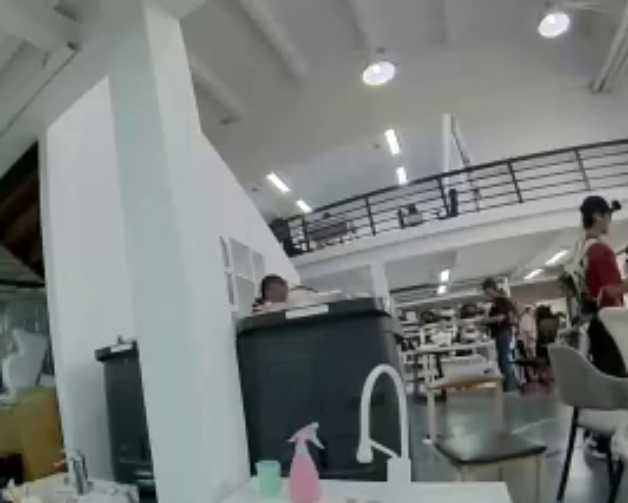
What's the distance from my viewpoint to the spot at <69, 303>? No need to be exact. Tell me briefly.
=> Looks like 1.5 metres.
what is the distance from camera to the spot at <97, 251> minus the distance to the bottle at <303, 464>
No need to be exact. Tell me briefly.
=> 0.9 metres, approximately.
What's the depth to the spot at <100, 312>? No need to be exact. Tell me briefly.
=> About 1.6 metres.
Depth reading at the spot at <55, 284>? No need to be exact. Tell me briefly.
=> The camera is 1.5 metres from the spot at <55, 284>.
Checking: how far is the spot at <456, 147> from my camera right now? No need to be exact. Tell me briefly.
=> 6.2 metres or so.
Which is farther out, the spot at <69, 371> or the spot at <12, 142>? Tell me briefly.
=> The spot at <12, 142>, I'd say.
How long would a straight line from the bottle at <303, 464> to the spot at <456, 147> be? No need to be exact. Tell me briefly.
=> 6.2 metres
